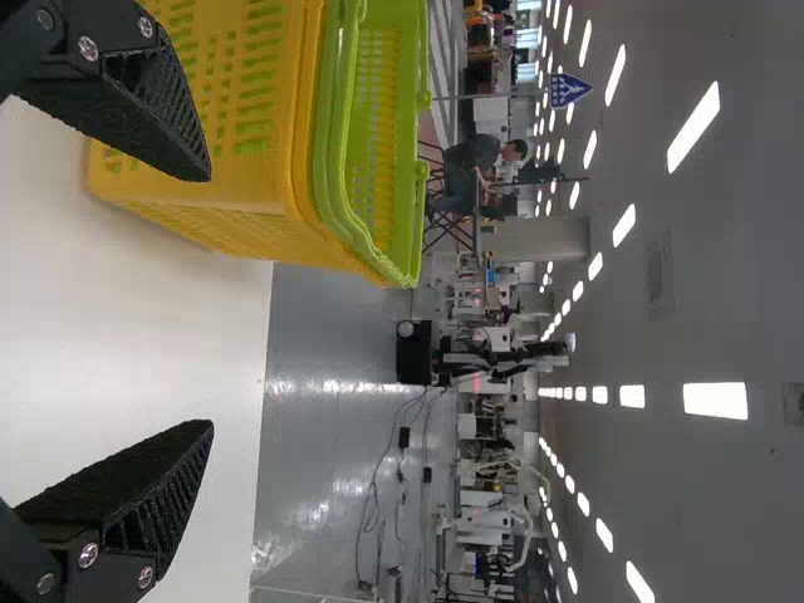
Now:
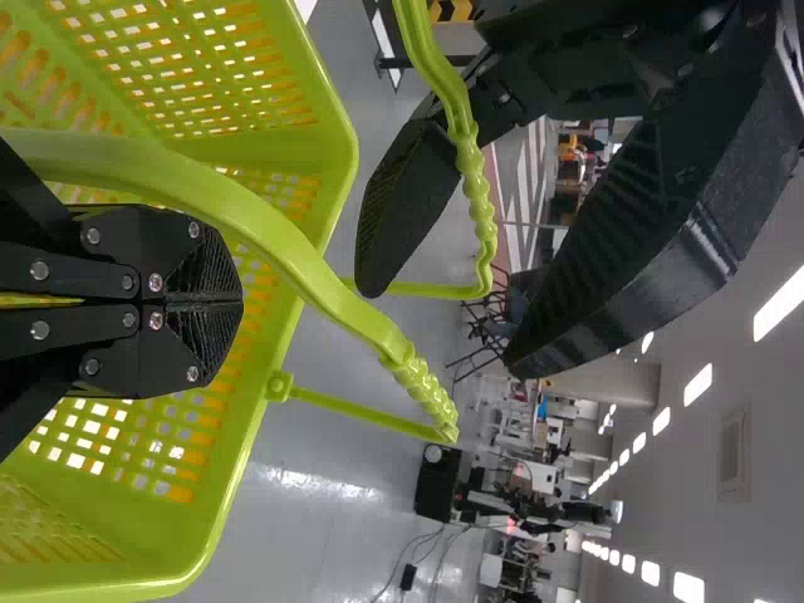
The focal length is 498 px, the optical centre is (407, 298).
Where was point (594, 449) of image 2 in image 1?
[538, 307]
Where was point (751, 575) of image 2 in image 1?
[679, 369]
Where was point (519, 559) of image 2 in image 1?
[488, 413]
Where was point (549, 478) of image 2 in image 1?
[504, 337]
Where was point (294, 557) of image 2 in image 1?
[315, 428]
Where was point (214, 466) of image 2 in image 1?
[397, 226]
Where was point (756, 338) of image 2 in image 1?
[671, 169]
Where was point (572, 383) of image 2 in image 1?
[511, 248]
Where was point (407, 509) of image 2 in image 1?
[392, 381]
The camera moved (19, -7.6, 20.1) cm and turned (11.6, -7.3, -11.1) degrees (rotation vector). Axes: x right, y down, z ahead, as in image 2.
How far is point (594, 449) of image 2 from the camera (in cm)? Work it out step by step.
In image 1: (538, 307)
Lens distortion: small
Corrected for the turn = (538, 307) rotated by (-11.6, 7.3, 11.1) degrees = (599, 446)
Disparity in x = 599 − 594 = 5 px, too small to triangulate
Depth ≈ 996.7 cm
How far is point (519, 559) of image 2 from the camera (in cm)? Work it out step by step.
In image 1: (488, 413)
Lens distortion: small
Corrected for the turn = (488, 413) rotated by (-11.6, 7.3, 11.1) degrees = (527, 552)
Disparity in x = 527 − 519 = 8 px, too small to triangulate
Depth ≈ 940.8 cm
